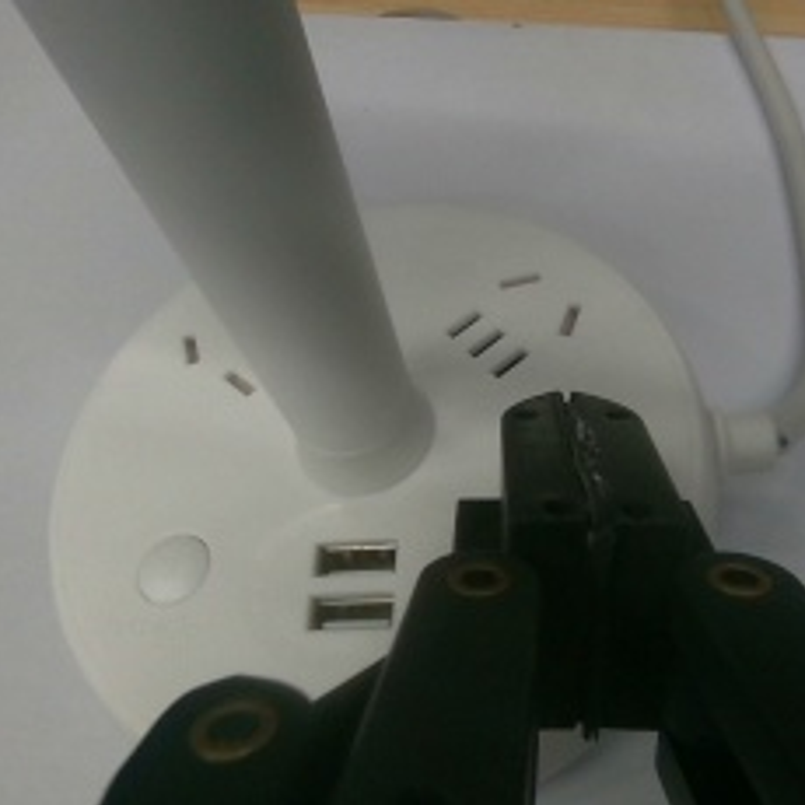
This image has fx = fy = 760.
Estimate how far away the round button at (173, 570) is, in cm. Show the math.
Actual span ≈ 1.1 cm
Edge pixels: (173, 537), (173, 603)
Apparent span = 603 - 537 = 66 px
Distance = focal length · actual span / apparent span = 760 · 1.1 / 66 = 12.7 cm
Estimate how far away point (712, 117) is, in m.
0.21
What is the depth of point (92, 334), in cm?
19.4
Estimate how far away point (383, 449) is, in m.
0.12
